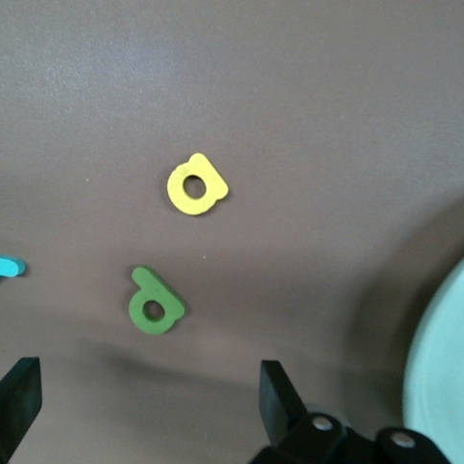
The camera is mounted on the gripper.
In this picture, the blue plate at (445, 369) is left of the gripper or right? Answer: right
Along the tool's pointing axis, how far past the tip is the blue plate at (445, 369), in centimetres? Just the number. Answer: 1
